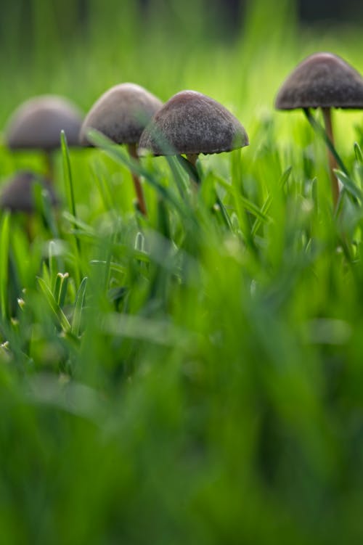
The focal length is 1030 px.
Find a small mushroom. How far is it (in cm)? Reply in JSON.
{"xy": [123, 121], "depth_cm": 28.2}
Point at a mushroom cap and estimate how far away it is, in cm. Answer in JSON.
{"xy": [192, 127], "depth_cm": 24.6}
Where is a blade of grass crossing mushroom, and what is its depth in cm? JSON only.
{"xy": [70, 197], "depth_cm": 26.8}
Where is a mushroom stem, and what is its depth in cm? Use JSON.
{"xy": [330, 154], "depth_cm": 28.0}
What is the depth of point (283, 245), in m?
0.212
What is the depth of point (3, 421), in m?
0.193
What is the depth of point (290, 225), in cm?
21.2
